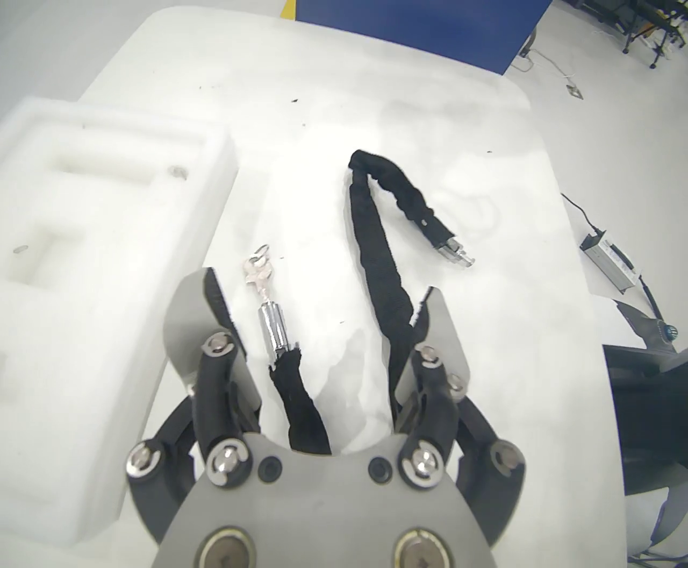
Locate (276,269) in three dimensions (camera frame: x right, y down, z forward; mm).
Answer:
(-46, -17, 224)

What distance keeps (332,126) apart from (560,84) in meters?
2.535

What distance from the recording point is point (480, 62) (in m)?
0.435

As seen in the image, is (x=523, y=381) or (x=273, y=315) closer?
(x=273, y=315)

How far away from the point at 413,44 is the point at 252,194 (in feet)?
1.441

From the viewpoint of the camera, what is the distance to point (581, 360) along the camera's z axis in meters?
0.235

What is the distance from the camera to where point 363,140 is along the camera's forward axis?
0.298m

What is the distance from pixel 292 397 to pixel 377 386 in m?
0.067

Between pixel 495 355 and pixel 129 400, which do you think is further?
pixel 495 355

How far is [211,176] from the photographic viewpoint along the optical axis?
0.208 metres

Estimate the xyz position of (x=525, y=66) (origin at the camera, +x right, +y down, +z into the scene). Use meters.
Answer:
(1.407, -1.586, 1.677)

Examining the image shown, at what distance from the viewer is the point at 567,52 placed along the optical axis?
1.926 metres

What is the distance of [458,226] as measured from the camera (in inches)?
10.72

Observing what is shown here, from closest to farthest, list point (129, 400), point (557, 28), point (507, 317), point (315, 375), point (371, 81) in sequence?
point (129, 400) < point (315, 375) < point (507, 317) < point (371, 81) < point (557, 28)

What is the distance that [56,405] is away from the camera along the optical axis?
0.456 ft

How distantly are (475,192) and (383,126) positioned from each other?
13.7 centimetres

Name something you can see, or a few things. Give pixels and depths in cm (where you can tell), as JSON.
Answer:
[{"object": "small silver key", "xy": [258, 274], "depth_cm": 21.6}, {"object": "white foam tray", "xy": [108, 215], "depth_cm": 18.7}, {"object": "black fabric-sleeved chain lock", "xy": [376, 253]}]

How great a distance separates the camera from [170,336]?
0.086m
